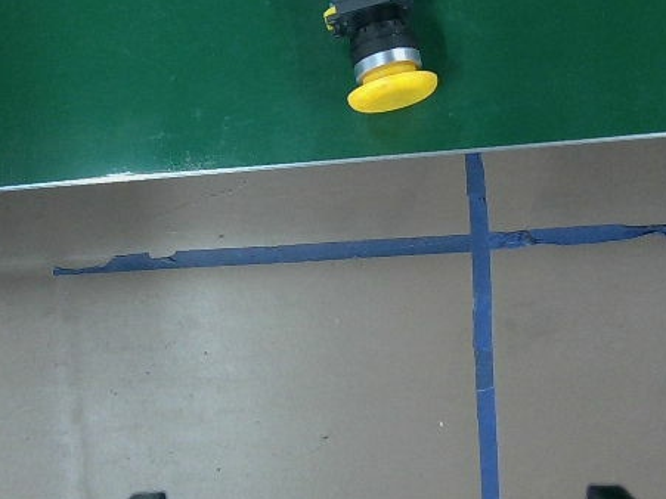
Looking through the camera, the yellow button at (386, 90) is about 28.6 centimetres away.
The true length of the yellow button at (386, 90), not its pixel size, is 3.8 centimetres.
